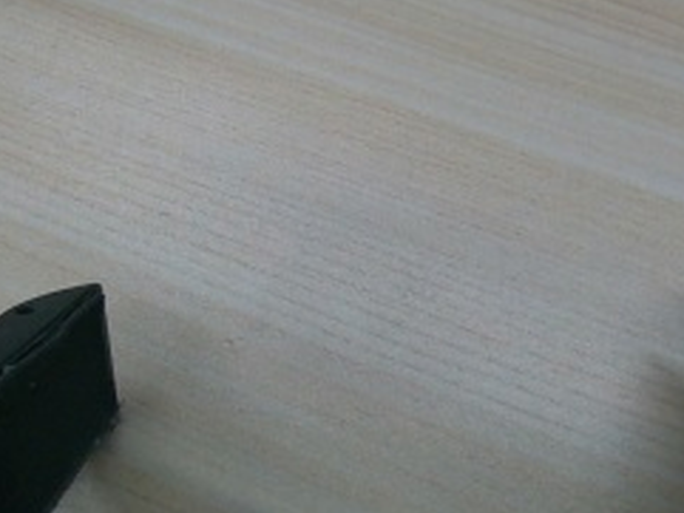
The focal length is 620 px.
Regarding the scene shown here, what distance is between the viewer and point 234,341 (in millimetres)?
112

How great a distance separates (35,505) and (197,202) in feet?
0.223

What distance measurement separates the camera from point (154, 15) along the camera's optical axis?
14.7 centimetres

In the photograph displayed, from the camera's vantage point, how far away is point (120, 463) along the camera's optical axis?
0.103 meters

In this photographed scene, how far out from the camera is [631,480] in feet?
0.320

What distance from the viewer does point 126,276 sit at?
118mm

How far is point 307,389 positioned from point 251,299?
20mm

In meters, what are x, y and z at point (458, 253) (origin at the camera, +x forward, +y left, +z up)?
(0.117, -0.022, 0.000)

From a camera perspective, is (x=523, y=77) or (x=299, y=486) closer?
(x=299, y=486)

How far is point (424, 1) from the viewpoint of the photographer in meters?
0.146

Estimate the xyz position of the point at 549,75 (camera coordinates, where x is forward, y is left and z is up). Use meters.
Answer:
(0.134, -0.045, 0.040)

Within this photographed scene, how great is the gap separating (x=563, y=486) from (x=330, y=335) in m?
0.046

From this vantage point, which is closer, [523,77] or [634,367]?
[634,367]

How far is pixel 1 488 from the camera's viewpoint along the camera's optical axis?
63 millimetres

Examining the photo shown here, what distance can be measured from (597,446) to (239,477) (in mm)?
59

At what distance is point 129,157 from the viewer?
0.427ft

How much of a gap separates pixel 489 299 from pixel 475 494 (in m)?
0.034

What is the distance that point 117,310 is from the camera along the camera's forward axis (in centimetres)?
11.6

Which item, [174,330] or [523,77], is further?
[523,77]

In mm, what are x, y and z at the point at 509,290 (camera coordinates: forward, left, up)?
(113, -31, -6)
